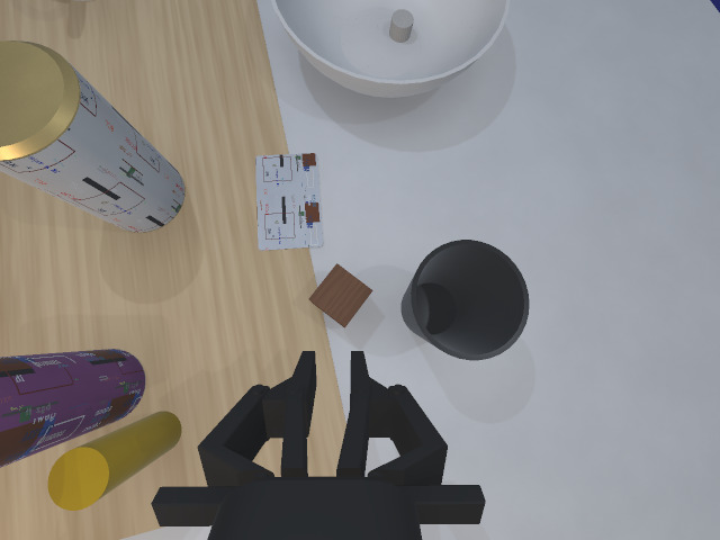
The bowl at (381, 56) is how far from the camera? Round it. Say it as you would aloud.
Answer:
thirty-one centimetres
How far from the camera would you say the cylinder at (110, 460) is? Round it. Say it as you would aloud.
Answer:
seventeen centimetres
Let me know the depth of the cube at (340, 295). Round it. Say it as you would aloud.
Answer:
twenty-four centimetres
